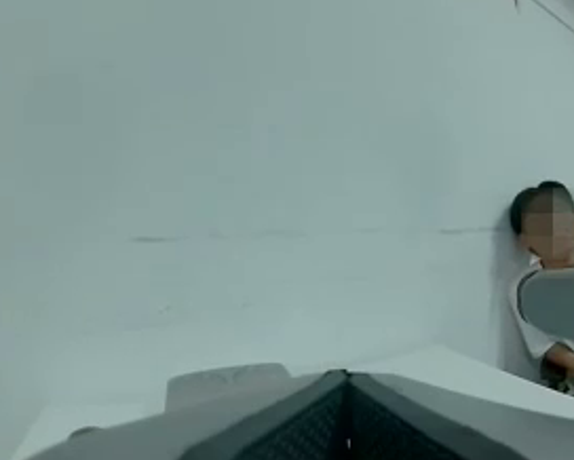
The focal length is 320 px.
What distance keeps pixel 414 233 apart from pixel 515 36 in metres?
0.98

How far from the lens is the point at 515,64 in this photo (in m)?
0.93

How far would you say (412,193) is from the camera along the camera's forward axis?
2.527 ft

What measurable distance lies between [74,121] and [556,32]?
76.14 inches

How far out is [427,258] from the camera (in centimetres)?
78.6

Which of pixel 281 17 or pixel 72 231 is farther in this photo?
pixel 281 17

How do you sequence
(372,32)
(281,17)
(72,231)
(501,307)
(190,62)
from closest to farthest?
(72,231) < (190,62) < (281,17) < (372,32) < (501,307)

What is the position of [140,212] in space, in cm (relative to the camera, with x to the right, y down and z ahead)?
(-27.5, -3.2, 58.9)

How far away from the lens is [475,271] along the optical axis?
2.777 feet

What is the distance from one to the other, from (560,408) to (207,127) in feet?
2.75

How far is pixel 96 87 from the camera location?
55.5 cm

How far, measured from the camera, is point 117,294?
57.8 cm

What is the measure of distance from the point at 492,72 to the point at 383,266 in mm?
803

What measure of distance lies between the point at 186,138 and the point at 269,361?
48.7 cm

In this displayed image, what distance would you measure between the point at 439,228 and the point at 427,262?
103 millimetres

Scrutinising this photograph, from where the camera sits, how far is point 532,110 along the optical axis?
95.3 centimetres

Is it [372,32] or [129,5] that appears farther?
[372,32]

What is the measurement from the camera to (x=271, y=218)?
26.14 inches

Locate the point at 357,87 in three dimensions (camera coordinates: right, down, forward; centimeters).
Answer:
(16.3, -35.0, 72.0)

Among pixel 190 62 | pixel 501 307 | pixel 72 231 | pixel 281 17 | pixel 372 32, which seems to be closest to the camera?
pixel 72 231

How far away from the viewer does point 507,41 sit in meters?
0.91

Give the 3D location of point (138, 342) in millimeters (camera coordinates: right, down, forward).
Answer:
(-289, 214, 588)

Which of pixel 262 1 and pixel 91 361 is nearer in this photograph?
pixel 91 361
